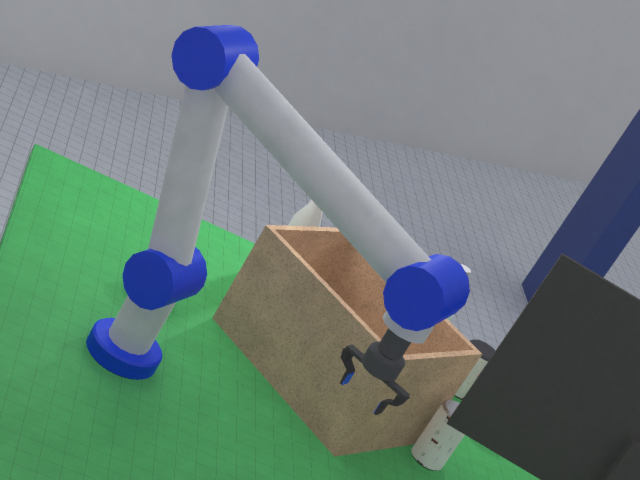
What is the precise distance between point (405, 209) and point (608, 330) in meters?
3.36

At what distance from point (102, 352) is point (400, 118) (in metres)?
4.07

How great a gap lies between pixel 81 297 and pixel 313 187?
0.57m

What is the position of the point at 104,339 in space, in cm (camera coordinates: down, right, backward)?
(16.5, -35.8, -239.9)

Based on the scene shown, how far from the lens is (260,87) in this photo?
2222 millimetres

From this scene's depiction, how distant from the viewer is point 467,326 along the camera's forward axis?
5.13 meters

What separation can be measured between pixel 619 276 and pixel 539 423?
13.185 feet

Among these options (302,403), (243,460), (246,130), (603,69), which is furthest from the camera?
(603,69)

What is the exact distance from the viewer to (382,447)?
262.4 cm

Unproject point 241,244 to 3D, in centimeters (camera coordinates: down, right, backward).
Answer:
(0.9, -16.6, -305.2)

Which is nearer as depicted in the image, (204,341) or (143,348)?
(143,348)

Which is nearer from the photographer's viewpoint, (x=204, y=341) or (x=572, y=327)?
(x=572, y=327)

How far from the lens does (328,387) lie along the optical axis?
2534 millimetres

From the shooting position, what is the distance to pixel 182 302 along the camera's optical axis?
8.902 feet

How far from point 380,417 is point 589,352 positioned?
0.38 m

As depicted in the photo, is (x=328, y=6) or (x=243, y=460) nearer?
(x=243, y=460)

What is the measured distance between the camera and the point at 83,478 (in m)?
2.12

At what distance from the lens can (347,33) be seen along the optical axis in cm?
582.6

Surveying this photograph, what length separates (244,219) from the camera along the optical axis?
493.8 cm

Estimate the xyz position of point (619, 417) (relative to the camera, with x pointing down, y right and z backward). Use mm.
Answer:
(306, 517, -2495)

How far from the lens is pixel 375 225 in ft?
7.09

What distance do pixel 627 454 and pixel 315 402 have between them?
54.7 centimetres

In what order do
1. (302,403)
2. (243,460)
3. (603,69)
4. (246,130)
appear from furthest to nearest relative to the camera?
(603,69)
(246,130)
(302,403)
(243,460)
